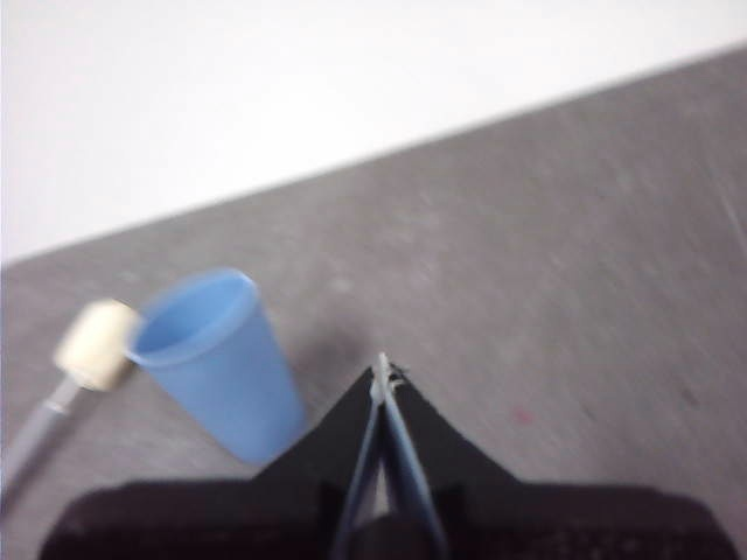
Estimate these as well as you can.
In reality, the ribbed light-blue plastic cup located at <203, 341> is 6.8 centimeters wide.
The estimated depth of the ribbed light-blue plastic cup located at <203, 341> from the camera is 29.0 centimeters.
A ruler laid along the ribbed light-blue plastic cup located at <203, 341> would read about 13.0 centimeters.
